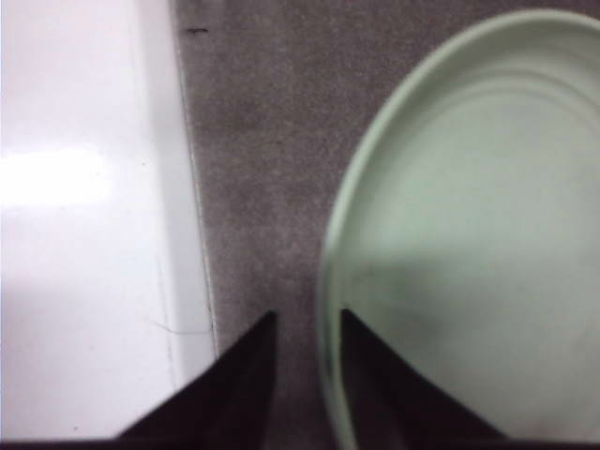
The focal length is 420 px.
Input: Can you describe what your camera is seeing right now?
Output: A pale green round dish with a raised rim lies on a dark grey-brown surface beside a shiny white object, with two dark gripper fingers at the bottom of the view.
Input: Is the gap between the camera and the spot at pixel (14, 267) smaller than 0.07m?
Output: Nope
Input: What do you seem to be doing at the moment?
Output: I seem to be lining up my gripper fingers on either side of the dish's rim, either to grasp it or to let it go.
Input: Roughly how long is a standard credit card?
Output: A standard credit card is about 8.6 centimetres long.
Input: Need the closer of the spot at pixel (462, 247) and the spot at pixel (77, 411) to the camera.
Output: The spot at pixel (77, 411) is the nearer one.
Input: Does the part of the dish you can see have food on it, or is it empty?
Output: Empty
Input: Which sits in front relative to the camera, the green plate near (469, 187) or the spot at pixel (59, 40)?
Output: The spot at pixel (59, 40) is the nearer one.
